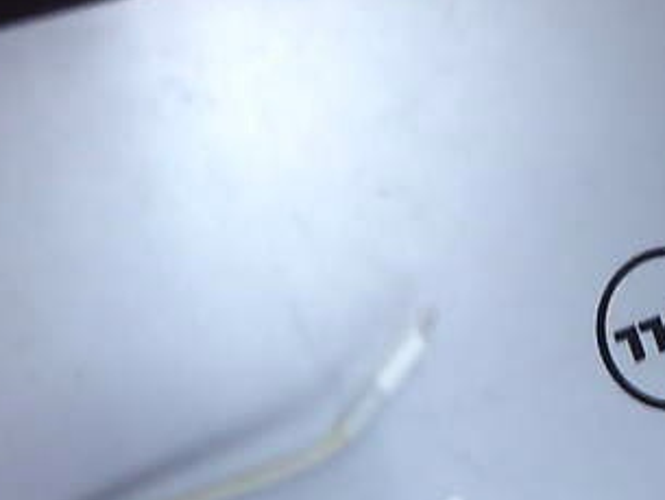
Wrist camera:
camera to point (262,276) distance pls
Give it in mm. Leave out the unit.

238

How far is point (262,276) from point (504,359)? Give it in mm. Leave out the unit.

62

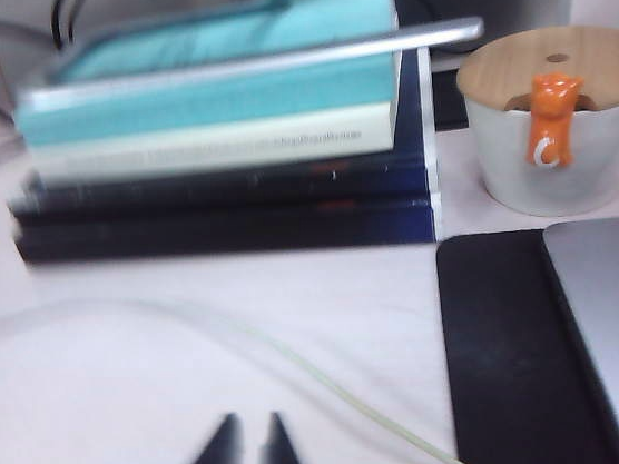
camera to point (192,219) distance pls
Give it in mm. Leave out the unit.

332

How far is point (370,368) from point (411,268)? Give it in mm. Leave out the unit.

73

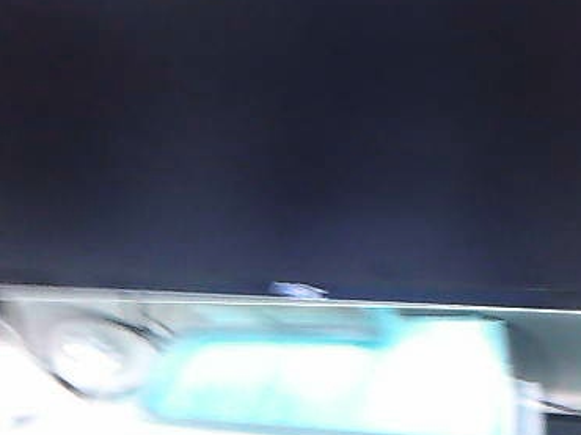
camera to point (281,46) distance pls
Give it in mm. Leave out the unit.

420

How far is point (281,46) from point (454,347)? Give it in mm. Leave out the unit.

281

